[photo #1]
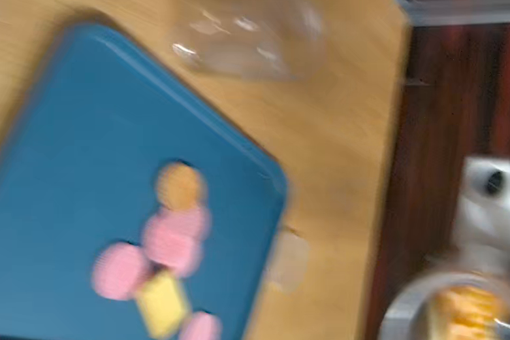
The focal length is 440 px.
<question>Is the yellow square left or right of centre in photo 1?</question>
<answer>left</answer>
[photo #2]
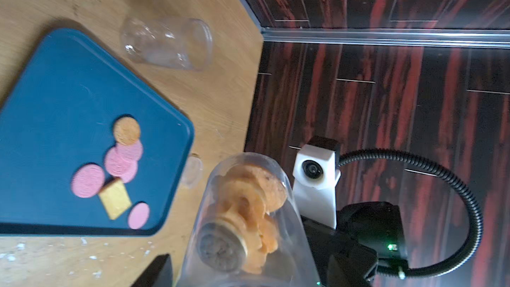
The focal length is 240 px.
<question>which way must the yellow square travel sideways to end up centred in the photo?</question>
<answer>right</answer>
